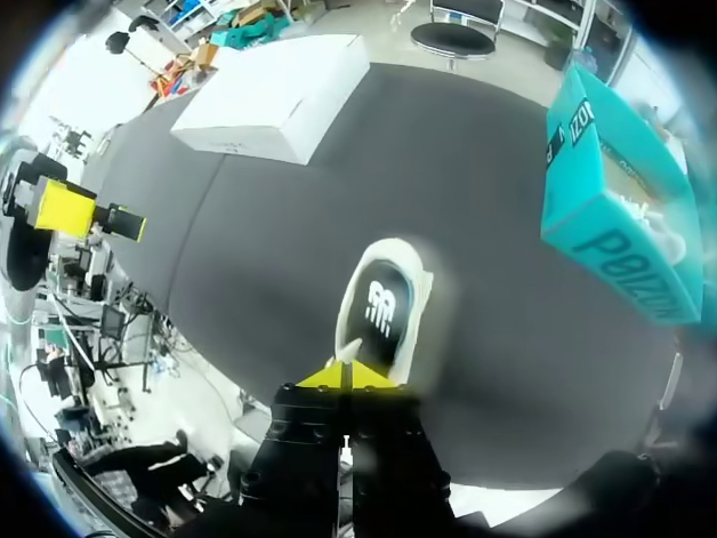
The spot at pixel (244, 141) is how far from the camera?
34.9 cm

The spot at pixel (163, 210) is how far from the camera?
46.2 cm

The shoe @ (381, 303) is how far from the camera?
23.4 cm

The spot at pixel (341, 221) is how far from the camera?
34.3 cm

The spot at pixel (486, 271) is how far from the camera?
28.8 cm

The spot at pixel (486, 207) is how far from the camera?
30.0 cm

